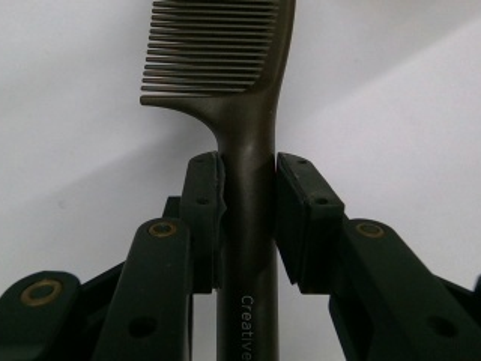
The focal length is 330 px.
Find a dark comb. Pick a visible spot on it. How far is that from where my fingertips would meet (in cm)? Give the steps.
Where the fingertips would meet: pixel (255, 199), depth ≈ 11.2 cm
Dark comb: pixel (238, 60), depth ≈ 9.7 cm
Forward = object depth - fingertip depth = 9.7 - 11.2 = -1.5 cm
Right of the fingertips ≈ -0.6 cm
Down from the fingertips ≈ -4.2 cm
Distance = sqrt(forward^2 + right^2 + down^2) = sqrt((-1.5)^2 + (-0.6)^2 + (-4.2)^2) = 4.5 cm
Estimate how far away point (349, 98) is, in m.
0.154
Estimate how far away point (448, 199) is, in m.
0.157
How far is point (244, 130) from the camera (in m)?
0.094
